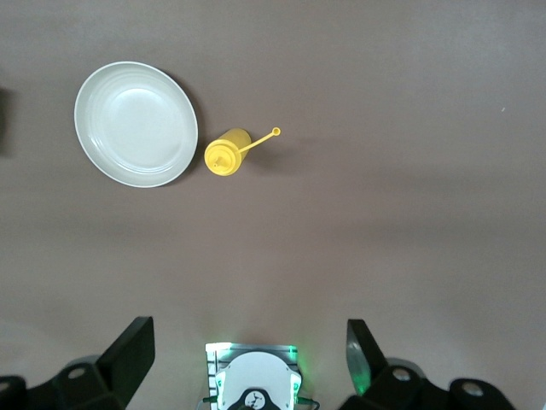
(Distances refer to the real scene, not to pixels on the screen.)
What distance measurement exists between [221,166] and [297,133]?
0.182 metres

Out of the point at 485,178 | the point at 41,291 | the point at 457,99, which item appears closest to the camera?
the point at 457,99

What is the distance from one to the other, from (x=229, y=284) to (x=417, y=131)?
44.0 centimetres

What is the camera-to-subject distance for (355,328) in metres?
0.136

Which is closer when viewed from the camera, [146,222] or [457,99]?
[457,99]

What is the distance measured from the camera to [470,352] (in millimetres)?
695

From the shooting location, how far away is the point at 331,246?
617mm

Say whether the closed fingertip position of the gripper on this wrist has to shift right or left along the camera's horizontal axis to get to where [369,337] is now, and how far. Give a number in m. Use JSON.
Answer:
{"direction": "right", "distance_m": 0.048}

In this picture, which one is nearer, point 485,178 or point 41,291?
point 485,178

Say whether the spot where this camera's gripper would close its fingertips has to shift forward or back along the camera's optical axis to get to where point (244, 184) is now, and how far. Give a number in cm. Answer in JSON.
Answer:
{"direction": "forward", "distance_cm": 41.5}

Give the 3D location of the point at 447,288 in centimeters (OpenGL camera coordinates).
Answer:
(33.8, -16.0, -64.3)

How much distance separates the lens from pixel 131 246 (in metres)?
0.627

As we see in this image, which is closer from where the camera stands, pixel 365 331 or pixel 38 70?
pixel 365 331

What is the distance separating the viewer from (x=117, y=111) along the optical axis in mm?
536

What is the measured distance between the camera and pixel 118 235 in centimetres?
62.0

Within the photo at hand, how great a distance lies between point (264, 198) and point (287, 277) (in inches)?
6.56

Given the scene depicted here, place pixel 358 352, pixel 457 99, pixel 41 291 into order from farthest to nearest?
pixel 41 291 > pixel 457 99 > pixel 358 352

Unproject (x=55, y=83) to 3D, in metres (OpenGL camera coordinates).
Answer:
(-0.355, 0.199, -0.529)

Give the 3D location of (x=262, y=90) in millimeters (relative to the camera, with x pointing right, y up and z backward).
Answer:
(-20, 185, -524)

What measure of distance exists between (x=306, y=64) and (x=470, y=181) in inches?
13.55

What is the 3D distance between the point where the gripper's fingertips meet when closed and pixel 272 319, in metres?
0.542

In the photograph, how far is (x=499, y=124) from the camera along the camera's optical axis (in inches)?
21.02

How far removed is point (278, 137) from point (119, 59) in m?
0.277

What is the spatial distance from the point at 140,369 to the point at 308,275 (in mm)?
524

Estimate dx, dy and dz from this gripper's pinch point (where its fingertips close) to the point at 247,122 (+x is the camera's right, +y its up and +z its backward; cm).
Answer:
(-3.4, 19.7, -37.8)

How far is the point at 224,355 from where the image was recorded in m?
0.715

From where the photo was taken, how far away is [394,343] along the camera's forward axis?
692 millimetres
